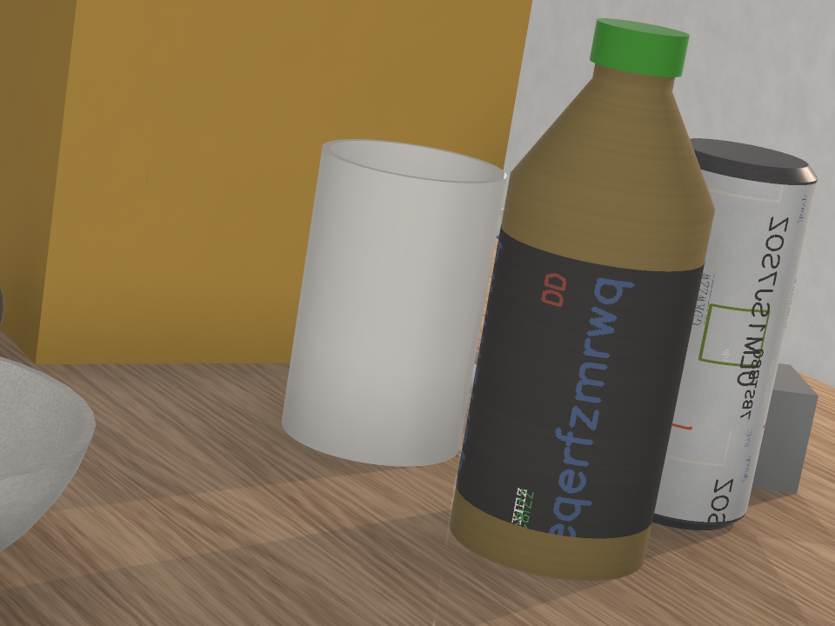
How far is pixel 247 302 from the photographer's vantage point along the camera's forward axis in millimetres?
805

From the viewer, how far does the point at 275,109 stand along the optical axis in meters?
0.785

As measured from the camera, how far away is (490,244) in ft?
2.356

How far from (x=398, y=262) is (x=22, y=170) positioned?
17.8cm

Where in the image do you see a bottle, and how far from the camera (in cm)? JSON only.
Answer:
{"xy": [588, 322], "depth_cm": 61.6}

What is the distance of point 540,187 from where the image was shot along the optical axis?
61.8cm

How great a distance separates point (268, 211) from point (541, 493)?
0.714ft

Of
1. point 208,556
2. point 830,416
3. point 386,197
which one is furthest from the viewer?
point 830,416

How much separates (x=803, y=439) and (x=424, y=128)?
203 mm

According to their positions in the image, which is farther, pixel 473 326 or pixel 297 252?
pixel 297 252

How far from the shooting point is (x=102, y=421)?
0.716 meters

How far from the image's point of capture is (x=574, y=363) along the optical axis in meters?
0.620

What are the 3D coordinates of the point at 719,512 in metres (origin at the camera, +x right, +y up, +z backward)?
(0.108, -0.071, -0.700)

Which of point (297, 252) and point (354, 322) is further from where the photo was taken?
point (297, 252)

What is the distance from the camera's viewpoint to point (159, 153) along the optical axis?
766 mm

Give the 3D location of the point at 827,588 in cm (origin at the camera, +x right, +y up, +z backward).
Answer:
(14.0, -9.4, -66.9)

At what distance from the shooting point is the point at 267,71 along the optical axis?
778 millimetres

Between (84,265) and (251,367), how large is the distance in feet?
0.282
